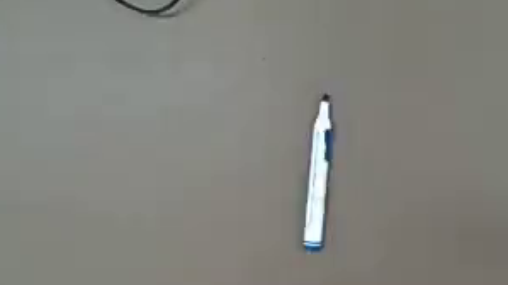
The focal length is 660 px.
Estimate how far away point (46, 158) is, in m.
0.593
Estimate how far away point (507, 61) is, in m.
0.570
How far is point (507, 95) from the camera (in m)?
0.574
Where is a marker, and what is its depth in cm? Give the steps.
Position in the image: (321, 129)
Endpoints: (312, 251), (326, 96)
Span in pixels = sqrt((326 - 312)^2 + (251 - 96)^2) = 156 px
True span: about 13.7 cm
Depth = focal length * true span / span in pixels = 660 * 13.7 / 156 = 58.0 cm
